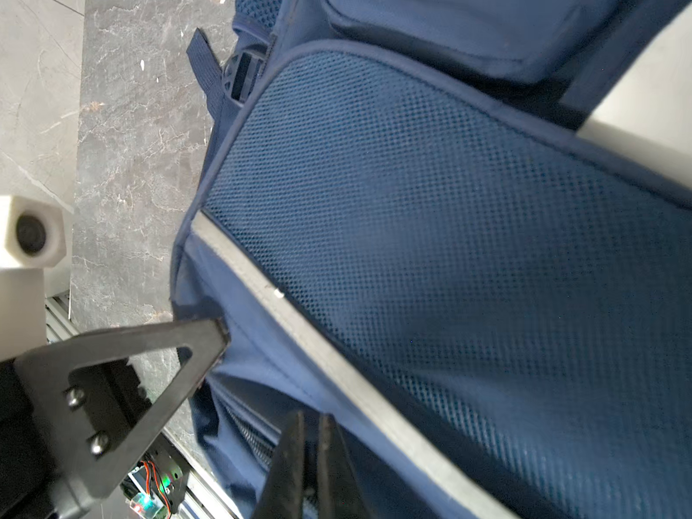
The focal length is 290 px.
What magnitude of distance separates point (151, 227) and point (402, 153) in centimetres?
32.1

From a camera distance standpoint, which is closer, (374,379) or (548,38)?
(548,38)

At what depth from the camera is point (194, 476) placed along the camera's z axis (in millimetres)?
321

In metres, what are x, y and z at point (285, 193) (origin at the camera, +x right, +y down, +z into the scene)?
(-0.027, -0.027, 0.124)

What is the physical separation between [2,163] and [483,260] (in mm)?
620

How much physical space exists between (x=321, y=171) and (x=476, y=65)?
64mm

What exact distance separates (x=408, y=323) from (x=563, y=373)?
0.05 meters

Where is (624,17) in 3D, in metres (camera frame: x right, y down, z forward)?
(0.075, -0.062, 0.090)

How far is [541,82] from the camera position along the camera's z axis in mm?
104

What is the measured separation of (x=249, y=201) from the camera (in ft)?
0.43

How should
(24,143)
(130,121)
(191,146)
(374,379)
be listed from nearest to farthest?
(374,379), (191,146), (130,121), (24,143)

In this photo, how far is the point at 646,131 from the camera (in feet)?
0.29

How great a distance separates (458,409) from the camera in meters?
0.11

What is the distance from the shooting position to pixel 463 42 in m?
0.11

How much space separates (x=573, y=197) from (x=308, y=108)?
9.5cm

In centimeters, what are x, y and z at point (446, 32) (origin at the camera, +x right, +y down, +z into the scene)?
(3.5, -7.6, 10.8)

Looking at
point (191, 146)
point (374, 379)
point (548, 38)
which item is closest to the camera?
point (548, 38)

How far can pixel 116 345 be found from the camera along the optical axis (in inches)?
4.58

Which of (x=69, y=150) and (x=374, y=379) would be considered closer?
(x=374, y=379)

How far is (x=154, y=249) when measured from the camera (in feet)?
1.04

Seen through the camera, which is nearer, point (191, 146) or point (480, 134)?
point (480, 134)

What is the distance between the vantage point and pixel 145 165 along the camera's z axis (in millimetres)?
310

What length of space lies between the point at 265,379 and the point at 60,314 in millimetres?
544
